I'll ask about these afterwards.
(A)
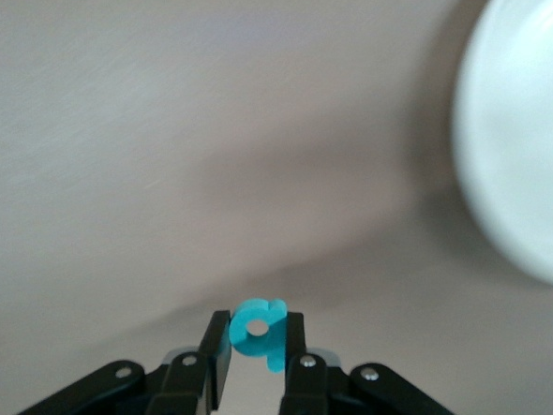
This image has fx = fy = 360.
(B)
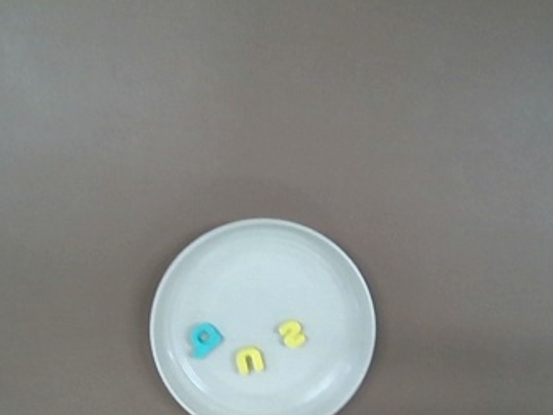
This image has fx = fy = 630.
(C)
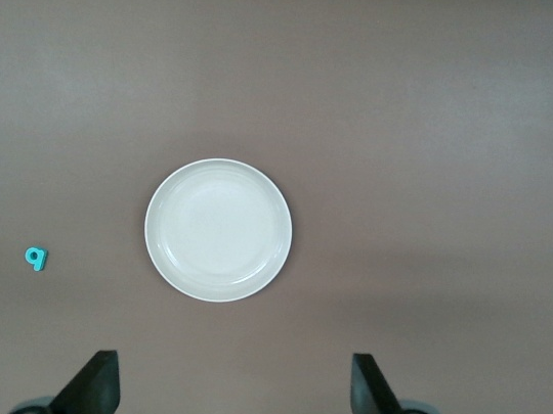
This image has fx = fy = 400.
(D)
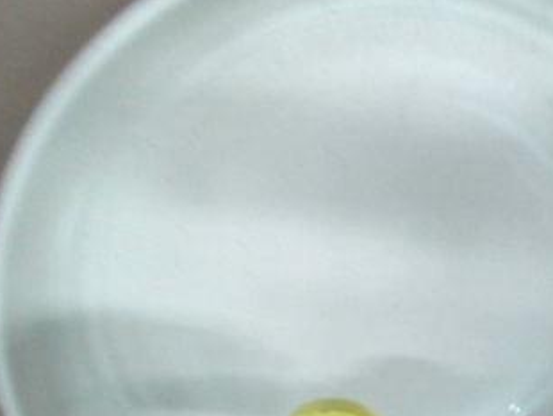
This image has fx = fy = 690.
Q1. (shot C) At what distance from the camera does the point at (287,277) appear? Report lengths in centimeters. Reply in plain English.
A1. The distance between the lens and the point at (287,277) is 56.9 cm.

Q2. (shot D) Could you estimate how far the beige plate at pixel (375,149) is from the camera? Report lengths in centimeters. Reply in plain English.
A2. The beige plate at pixel (375,149) sits 17.7 cm from the camera.

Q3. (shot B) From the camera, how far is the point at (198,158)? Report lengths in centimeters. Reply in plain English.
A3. Judging by eye, the point at (198,158) is 56.1 cm from the camera.

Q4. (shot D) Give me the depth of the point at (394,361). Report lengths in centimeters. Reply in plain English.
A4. The point at (394,361) lies at roughly 19.7 cm from the camera.

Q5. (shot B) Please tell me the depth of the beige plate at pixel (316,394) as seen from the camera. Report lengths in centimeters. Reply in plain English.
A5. Along the camera's viewing axis, the beige plate at pixel (316,394) is 56.0 cm out.

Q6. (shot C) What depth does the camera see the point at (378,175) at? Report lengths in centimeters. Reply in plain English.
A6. The camera's distance to the point at (378,175) comes out to 55.7 cm.

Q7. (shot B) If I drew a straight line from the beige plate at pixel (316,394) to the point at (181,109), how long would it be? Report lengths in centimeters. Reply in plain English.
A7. The point at (181,109) lies at a distance from the beige plate at pixel (316,394) of about 28.1 cm.

